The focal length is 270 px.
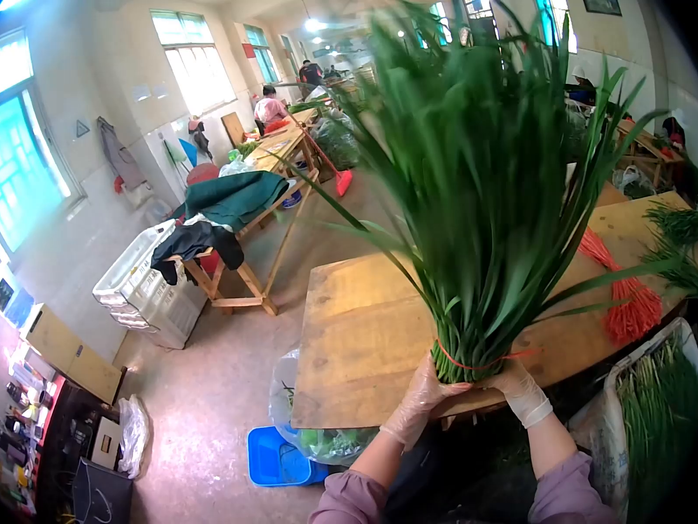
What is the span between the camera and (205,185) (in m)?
1.20

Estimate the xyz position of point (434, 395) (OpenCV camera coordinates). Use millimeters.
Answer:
(139, 214, 378)

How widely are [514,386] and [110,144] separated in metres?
2.83

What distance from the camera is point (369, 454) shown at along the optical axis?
33.9 cm

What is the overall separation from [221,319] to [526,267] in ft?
5.46

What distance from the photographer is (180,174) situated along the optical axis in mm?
2184

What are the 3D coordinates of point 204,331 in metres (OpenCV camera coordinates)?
(-0.904, 0.447, 1.479)

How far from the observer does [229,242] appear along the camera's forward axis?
1060 mm

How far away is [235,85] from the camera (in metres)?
3.78

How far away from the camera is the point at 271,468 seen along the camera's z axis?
77.3cm

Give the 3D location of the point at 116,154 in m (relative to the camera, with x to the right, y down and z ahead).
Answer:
(-1.993, -0.923, 1.514)

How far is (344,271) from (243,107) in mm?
4659

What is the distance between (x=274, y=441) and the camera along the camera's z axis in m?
0.89

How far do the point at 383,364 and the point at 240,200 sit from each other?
1.09m

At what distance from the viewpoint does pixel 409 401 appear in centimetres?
39.1

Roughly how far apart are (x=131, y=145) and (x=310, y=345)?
260.0 cm

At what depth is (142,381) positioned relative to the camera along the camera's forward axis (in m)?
1.26
